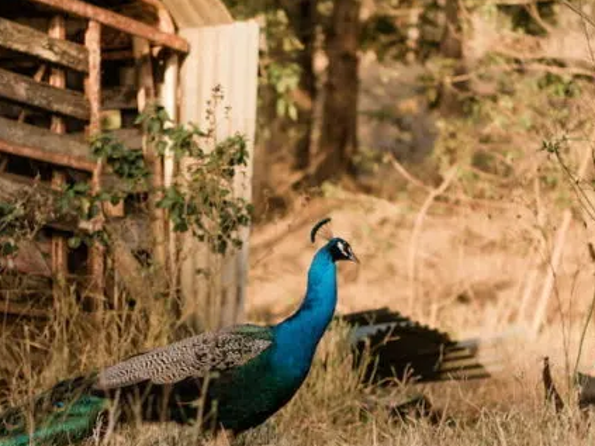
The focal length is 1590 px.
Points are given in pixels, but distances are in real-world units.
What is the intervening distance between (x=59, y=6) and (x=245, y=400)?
201 inches

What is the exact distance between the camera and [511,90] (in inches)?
838

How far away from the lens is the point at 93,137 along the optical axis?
1167cm

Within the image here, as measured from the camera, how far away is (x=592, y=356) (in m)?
15.5

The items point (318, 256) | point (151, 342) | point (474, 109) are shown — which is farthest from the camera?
point (474, 109)

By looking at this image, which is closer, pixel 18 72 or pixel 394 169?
pixel 18 72

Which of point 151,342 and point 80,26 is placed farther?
point 80,26

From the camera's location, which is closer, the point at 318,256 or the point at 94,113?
the point at 318,256

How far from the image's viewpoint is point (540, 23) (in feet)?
66.0

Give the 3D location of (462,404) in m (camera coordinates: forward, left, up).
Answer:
(10.55, -1.09, -1.20)

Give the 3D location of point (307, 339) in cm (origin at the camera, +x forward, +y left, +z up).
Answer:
(746, -5, -55)

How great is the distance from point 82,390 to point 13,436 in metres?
0.40

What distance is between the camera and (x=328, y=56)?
24.7 metres

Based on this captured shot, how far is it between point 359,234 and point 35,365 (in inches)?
471

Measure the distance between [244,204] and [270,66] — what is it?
22.2 feet

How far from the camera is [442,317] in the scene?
1988 cm

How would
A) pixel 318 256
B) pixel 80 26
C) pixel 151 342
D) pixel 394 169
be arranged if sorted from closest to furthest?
1. pixel 318 256
2. pixel 151 342
3. pixel 80 26
4. pixel 394 169

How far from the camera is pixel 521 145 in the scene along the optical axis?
2066cm

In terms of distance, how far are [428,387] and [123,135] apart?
2995 millimetres

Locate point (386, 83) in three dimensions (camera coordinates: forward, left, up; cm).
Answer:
(3388, -186, 292)

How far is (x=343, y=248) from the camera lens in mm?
8246

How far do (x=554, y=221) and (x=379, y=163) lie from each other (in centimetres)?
570

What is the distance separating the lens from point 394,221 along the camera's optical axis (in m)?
22.7
